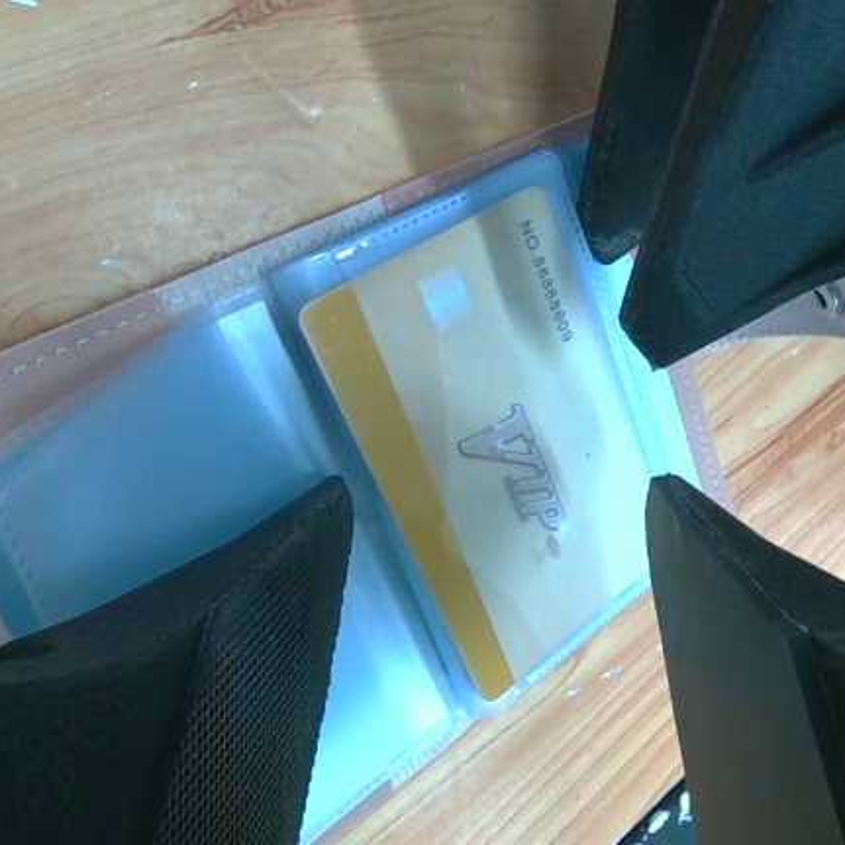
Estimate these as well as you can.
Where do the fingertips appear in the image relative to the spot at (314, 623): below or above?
above
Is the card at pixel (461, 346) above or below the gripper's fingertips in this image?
above
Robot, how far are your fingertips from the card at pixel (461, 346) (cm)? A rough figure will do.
around 3cm
